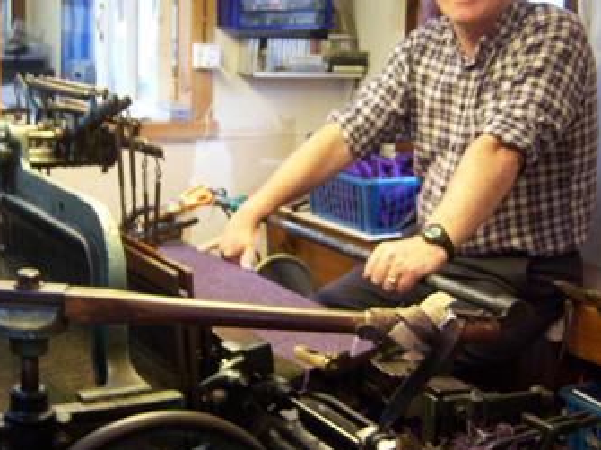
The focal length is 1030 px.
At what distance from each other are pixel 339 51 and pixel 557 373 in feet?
6.78

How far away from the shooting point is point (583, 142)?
114 inches

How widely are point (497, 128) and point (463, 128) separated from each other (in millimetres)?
461

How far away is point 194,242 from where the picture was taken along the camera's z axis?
4592mm

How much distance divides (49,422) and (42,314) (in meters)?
0.14

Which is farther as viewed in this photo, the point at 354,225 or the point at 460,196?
the point at 354,225

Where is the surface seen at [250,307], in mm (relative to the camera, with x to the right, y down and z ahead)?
(-69, 112, 1407)

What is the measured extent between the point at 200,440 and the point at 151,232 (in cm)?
200

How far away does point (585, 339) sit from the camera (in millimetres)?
2810

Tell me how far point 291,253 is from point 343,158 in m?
1.41

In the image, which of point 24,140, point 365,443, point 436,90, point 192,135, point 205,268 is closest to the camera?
point 365,443

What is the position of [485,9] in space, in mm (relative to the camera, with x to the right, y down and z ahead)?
(502, -587, 2837)

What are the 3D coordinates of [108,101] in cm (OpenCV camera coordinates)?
(-43, -28, 229)

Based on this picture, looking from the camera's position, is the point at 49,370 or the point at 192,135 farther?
the point at 192,135

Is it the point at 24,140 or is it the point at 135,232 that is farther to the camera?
the point at 135,232

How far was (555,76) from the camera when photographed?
2.70 meters

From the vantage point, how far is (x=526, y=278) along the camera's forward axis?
2.89 metres

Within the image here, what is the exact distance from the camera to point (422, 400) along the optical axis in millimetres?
1730

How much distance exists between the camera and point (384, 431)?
1543 mm

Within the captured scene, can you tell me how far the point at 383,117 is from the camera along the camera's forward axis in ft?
10.1

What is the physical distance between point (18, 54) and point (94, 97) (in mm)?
4475

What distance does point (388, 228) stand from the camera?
3.79 metres

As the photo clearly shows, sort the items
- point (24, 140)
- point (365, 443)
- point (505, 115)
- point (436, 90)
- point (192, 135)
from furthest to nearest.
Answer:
point (192, 135), point (436, 90), point (505, 115), point (24, 140), point (365, 443)
